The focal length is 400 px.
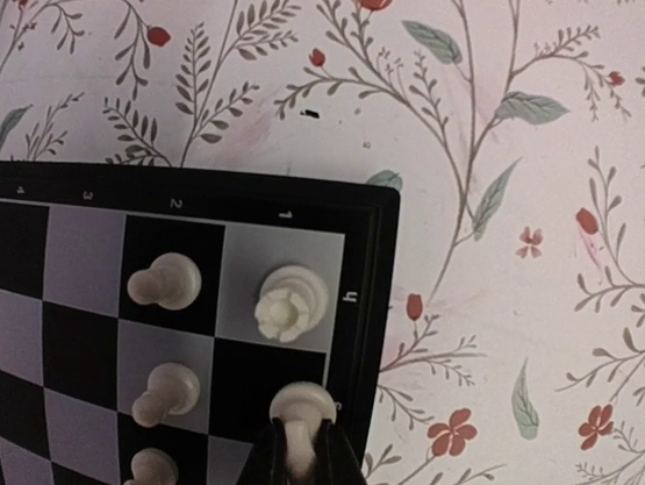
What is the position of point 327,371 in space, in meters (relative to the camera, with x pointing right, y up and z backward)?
(0.001, -0.035, -0.105)

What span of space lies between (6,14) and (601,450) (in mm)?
330

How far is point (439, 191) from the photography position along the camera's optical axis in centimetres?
12.1

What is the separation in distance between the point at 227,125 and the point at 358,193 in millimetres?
51

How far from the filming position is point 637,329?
0.118 meters

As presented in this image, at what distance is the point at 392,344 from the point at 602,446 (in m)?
0.104

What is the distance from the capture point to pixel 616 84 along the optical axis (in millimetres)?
119

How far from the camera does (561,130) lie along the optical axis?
0.392 ft

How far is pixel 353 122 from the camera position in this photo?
122mm

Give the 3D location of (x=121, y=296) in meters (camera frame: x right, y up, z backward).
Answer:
(-0.060, -0.016, -0.107)

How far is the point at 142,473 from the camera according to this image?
9.8cm

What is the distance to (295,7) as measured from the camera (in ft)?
0.402

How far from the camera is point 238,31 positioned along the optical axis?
12.3 cm

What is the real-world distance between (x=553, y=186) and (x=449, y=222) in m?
0.041

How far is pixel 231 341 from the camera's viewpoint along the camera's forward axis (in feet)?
0.349

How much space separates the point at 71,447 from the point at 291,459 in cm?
8.8

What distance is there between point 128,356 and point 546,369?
13.9 centimetres

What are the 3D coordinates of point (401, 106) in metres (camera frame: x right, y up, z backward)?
(0.026, 0.044, -0.121)
